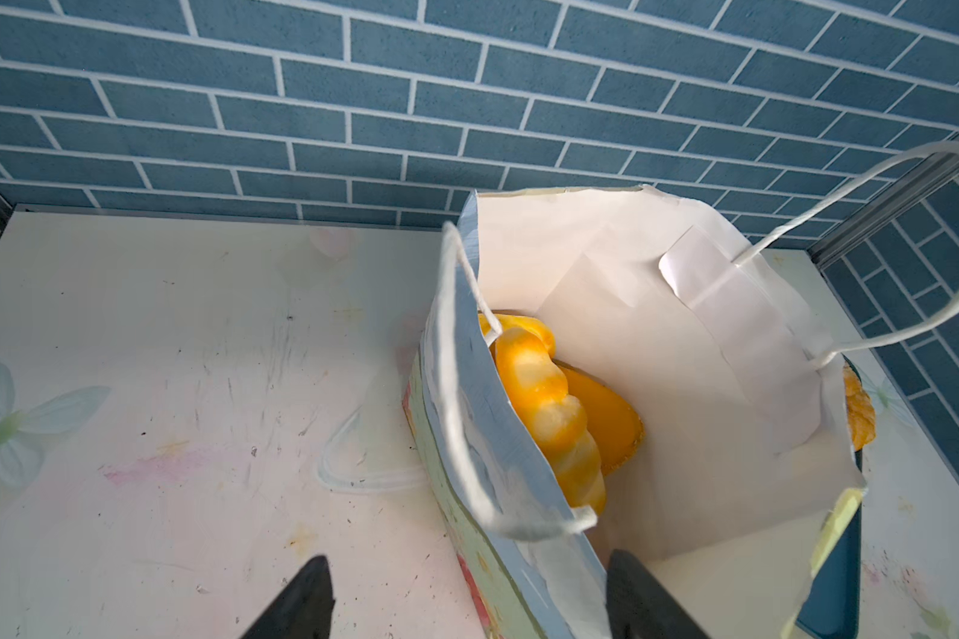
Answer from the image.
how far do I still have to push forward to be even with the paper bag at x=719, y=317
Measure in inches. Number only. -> 5.7
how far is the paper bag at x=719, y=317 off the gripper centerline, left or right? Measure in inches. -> right by 5.6
